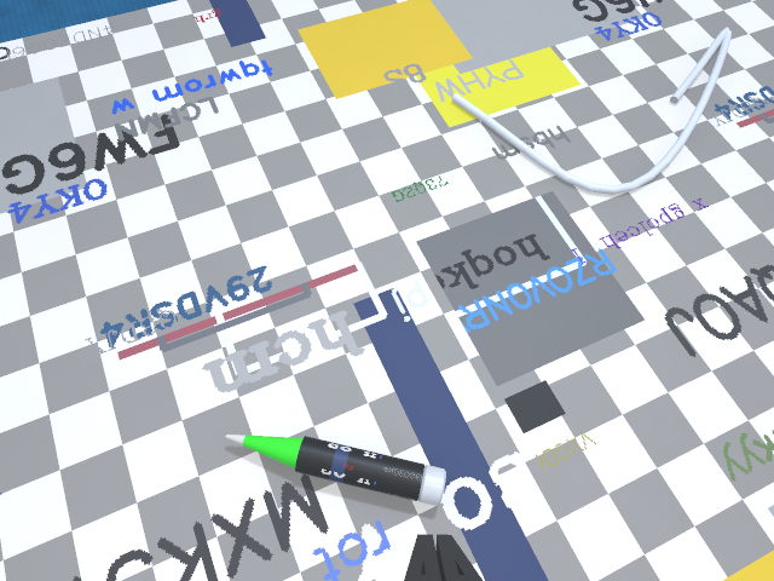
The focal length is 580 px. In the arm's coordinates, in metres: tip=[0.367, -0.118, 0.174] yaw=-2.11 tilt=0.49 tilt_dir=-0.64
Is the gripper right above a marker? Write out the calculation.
Marker: at (352, 466)
Spot straight below the gripper: (407, 570)
Offset right in the image ≈ -0.024 m
Offset up in the image ≈ 0.038 m
Image right, in the arm's axes = (cos(yaw), sin(yaw)) = (cos(-2.11), sin(-2.11)) = (-0.513, -0.858)
Image up, in the arm's axes = (-sin(yaw), cos(yaw)) = (0.858, -0.513)
Move = offset right × image right + offset up × image up = -0.024 × (-0.513, -0.858) + 0.038 × (0.858, -0.513) = (0.045, 0.001) m
New position = tip + move = (0.367, -0.118) + (0.045, 0.001) = (0.412, -0.117) m
Length of the move = √(0.045² + 0.001²) = 0.045 m
Lined up (within 0.02 m)? 0.045 ≥ 0.02, so no
